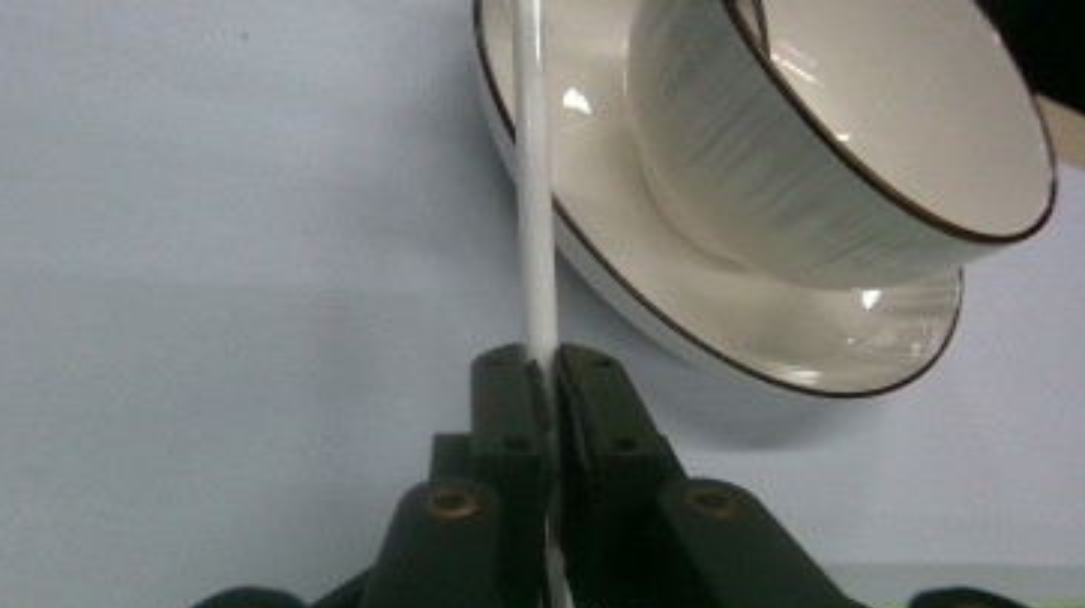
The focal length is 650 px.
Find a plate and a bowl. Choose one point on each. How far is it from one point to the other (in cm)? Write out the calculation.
Plate: at (849, 342), depth ~ 19.2 cm
Bowl: at (828, 97), depth ~ 19.9 cm
Difference in the image plane ~ 7.6 cm
Depth difference = 19.9 - 19.2 = 0.7 cm
Total distance = sqrt(difference in the image plane**2 + depth difference**2) = sqrt(7.6**2 + 0.7**2) = 7.6 cm
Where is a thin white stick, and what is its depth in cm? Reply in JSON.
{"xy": [526, 40], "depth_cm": 12.0}
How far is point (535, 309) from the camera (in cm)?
11.5
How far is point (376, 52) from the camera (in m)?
0.19
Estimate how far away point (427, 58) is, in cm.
19.3
